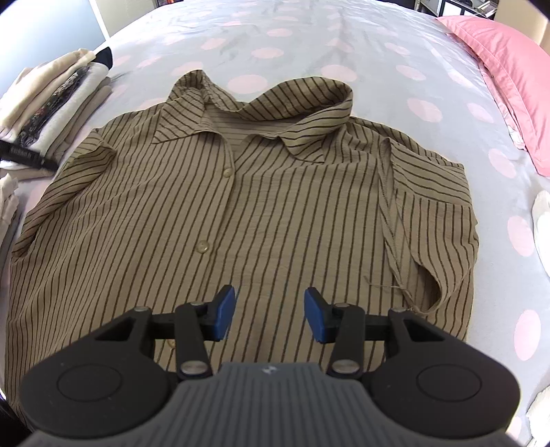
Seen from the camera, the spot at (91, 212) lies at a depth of 28.3 cm.
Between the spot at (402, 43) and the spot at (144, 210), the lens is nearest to the spot at (144, 210).
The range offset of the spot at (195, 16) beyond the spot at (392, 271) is 45.3 cm.
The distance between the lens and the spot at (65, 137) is 36.5 cm.
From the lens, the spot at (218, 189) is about 28.9 cm away.
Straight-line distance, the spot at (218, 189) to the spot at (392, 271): 20.7 cm.
